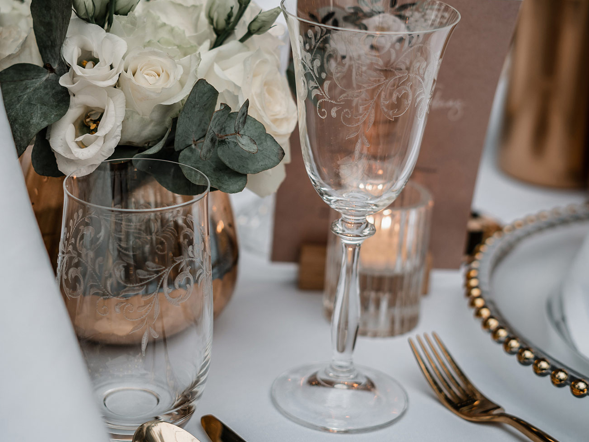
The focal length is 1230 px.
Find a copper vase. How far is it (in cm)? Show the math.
Location: (218, 230)
Edge pixels: (29, 197), (237, 257)
Apparent span = √((237 - 29)² + (257 - 197)²) = 216 px
Real span ≈ 10.7 cm
Depth = focal length × real span / apparent span = 1230 × 10.7 / 216 = 60.9 cm
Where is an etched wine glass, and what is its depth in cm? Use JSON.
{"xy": [357, 164], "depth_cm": 55.8}
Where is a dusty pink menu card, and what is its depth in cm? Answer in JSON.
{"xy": [438, 142], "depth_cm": 68.0}
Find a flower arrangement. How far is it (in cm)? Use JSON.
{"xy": [146, 62], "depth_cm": 54.3}
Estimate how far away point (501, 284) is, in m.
0.68
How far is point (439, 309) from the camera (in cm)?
67.7
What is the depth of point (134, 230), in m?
0.52
